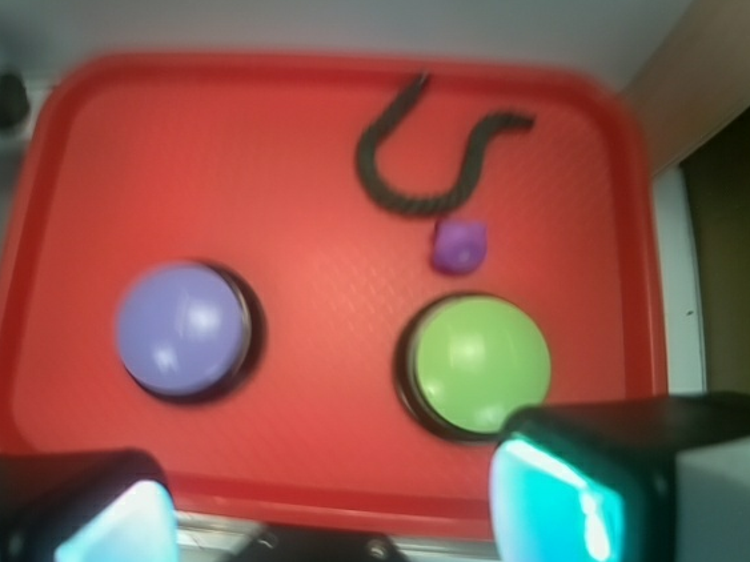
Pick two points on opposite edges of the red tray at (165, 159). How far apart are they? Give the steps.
Physical span ≈ 41.0 cm
Edge pixels: (3, 261), (661, 317)
Span in the image = sqrt((661 - 3)^2 + (317 - 261)^2) = 660 px
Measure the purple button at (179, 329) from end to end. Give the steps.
Physical span ≈ 7.2 cm
Edge pixels: (122, 361), (239, 297)
Span in the image = sqrt((239 - 122)^2 + (361 - 297)^2) = 133 px
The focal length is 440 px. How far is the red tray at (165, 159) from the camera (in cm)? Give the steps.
Depth = focal length * physical span / span in the image = 440 * 41.0 / 660 = 27.3 cm
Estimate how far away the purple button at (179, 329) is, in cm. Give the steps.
Depth = focal length * physical span / span in the image = 440 * 7.2 / 133 = 23.8 cm
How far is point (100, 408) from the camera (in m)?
0.255
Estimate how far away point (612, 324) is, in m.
0.270
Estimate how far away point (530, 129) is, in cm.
29.5
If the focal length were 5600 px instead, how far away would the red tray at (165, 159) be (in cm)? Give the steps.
Depth = focal length * physical span / span in the image = 5600 * 41.0 / 660 = 347.9 cm
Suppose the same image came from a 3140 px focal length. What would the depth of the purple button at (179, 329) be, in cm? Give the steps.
Depth = focal length * physical span / span in the image = 3140 * 7.2 / 133 = 170.0 cm
